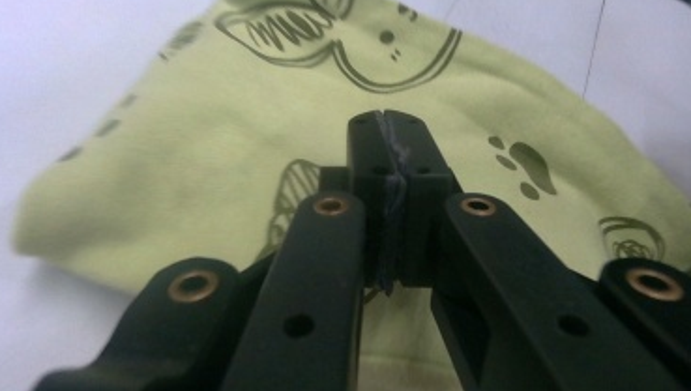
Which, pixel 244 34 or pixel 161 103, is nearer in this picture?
pixel 161 103

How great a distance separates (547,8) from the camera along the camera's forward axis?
0.860 feet

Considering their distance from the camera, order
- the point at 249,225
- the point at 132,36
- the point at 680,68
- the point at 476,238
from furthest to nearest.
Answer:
the point at 680,68, the point at 132,36, the point at 249,225, the point at 476,238

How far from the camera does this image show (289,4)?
149mm

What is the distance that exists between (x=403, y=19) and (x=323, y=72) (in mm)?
36

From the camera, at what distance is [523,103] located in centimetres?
13.7

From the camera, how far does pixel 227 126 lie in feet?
0.394

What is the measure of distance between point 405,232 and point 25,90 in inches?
5.75

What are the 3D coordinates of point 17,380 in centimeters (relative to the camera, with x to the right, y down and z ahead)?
(-8.6, 4.9, 10.9)

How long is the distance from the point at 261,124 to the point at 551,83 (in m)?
0.101

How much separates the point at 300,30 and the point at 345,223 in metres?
0.098

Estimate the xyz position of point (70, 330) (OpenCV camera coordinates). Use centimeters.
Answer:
(-7.8, 3.8, 11.7)

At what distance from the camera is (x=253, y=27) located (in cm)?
14.6

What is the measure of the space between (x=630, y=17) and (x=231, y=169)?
314 millimetres

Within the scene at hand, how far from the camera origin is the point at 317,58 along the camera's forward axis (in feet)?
0.473

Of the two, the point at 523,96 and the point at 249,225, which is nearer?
the point at 249,225

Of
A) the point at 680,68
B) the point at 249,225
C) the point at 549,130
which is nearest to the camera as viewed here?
the point at 249,225

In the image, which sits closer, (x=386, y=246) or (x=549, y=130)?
(x=386, y=246)

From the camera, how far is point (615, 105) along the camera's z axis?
234 millimetres

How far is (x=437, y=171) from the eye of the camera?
8.8cm

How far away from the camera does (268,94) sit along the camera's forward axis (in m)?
0.132

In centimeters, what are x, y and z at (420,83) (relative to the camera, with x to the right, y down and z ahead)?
(2.6, -3.9, 14.0)

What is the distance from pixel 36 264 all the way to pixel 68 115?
5.5 centimetres
